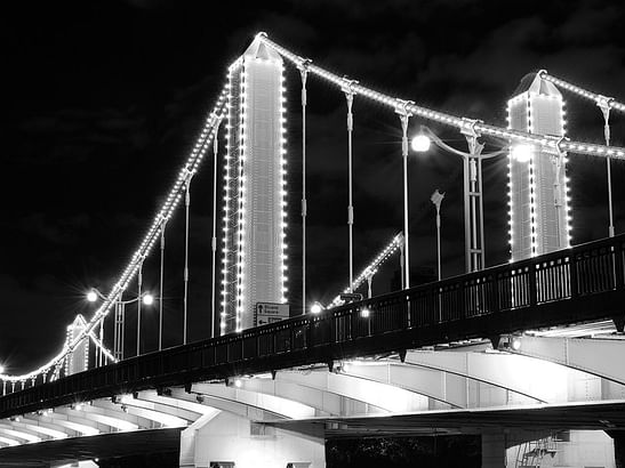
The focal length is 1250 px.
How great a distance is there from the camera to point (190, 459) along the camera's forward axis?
166 ft

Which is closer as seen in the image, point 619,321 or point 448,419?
point 619,321

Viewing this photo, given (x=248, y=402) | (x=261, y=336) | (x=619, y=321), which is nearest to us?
(x=619, y=321)

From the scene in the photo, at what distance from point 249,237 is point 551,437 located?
25401 millimetres

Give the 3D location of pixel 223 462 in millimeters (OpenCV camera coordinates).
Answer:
(-3605, 9267, 50671)

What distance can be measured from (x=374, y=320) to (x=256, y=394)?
16.8 metres

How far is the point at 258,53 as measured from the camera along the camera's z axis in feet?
164

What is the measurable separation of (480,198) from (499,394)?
5.57 metres

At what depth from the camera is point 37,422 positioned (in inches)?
2961

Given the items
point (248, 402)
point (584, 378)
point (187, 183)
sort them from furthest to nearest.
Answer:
point (187, 183) > point (248, 402) > point (584, 378)

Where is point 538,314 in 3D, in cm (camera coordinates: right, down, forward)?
(440, 157, 2455)

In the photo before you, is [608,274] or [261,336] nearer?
[608,274]

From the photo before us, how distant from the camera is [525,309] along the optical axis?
25.0 m

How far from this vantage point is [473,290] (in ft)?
89.2

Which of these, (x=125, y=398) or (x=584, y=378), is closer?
(x=584, y=378)

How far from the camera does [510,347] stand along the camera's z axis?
26.6 meters

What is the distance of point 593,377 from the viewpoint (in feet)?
102

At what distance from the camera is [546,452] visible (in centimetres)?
6460

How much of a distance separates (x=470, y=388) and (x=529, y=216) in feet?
35.3

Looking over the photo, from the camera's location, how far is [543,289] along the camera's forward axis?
2480 cm

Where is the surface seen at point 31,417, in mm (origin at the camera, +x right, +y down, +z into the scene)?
(-16519, 10781, 73333)

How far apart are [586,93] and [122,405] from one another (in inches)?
1010

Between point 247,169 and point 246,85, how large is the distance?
394 centimetres
